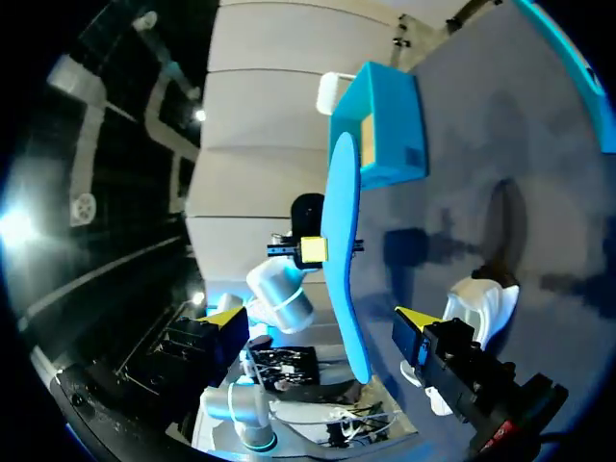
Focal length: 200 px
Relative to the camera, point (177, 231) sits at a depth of 452.2cm.
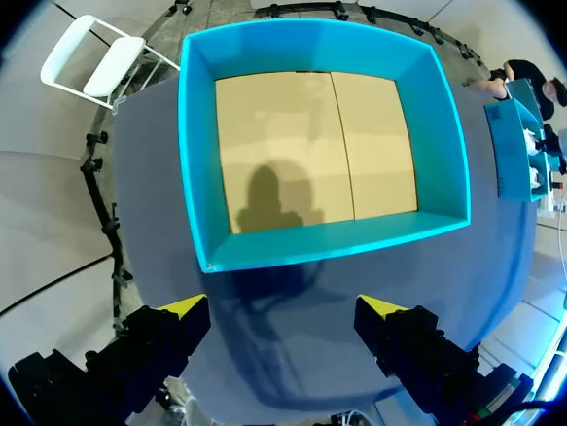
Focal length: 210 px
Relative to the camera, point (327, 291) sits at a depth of 35.9cm.
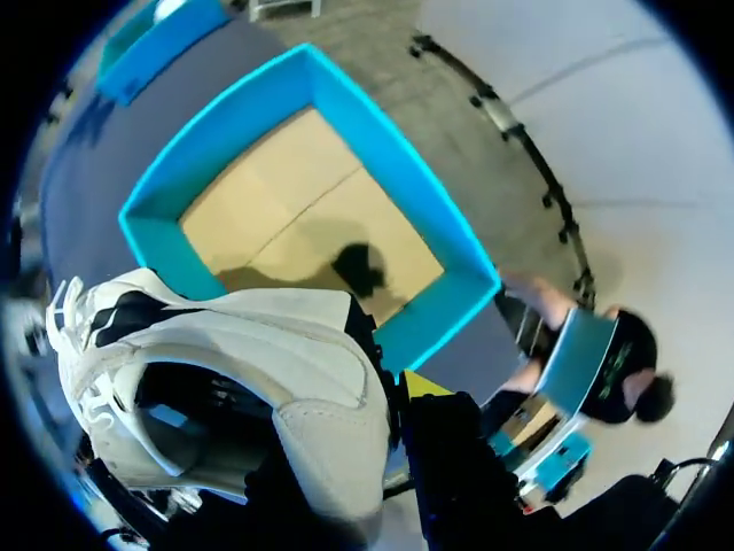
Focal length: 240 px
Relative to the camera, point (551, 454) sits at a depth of 74.1cm.
